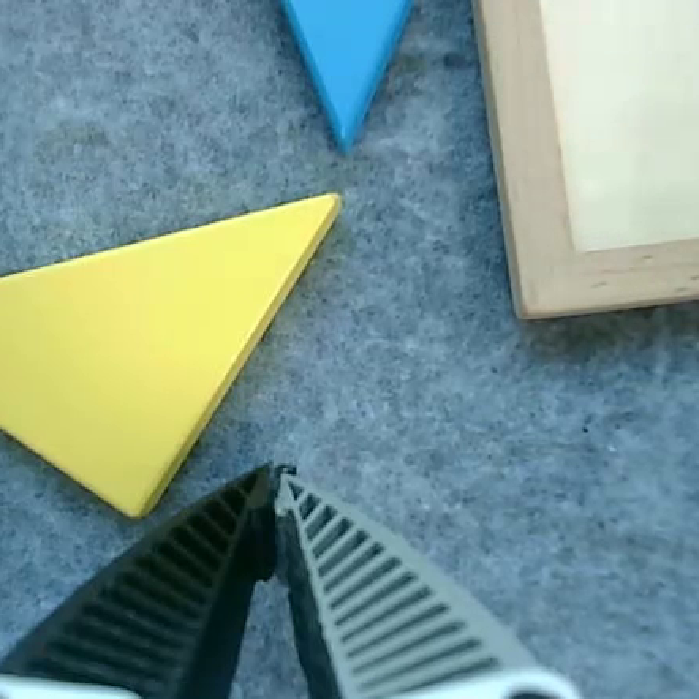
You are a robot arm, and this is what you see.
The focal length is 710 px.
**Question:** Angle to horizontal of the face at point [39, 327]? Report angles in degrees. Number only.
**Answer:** 5

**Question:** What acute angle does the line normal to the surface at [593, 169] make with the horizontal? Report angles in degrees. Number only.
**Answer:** 74

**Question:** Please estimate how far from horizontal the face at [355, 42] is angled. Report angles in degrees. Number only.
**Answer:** 3

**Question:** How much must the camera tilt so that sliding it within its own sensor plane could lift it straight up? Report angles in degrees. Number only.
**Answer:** 84

